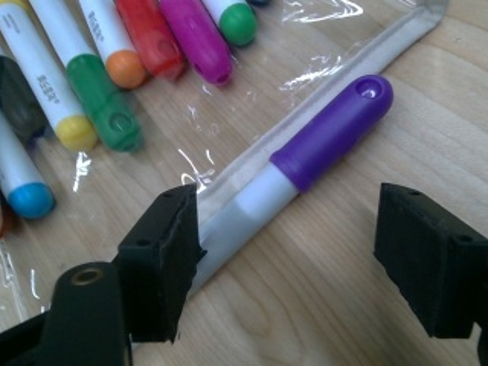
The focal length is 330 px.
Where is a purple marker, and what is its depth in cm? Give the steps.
Position in the image: (337, 127)
Edge pixels: (206, 247), (388, 82)
Apparent size = √((388 − 206)² + (247 − 82)²) = 246 px
Real size ≈ 8.3 cm
Depth = focal length × real size / apparent size = 330 × 8.3 / 246 = 11.1 cm
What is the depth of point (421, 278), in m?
0.07
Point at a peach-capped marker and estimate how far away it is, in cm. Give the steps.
Position in the image: (119, 57)
Edge pixels: (98, 48), (127, 34)
Apparent size = √((127 − 98)² + (48 − 34)²) = 32 px
Real size ≈ 1.3 cm
Depth = focal length × real size / apparent size = 330 × 1.3 / 32 = 13.4 cm
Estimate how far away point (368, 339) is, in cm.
10.3
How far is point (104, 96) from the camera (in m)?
0.13
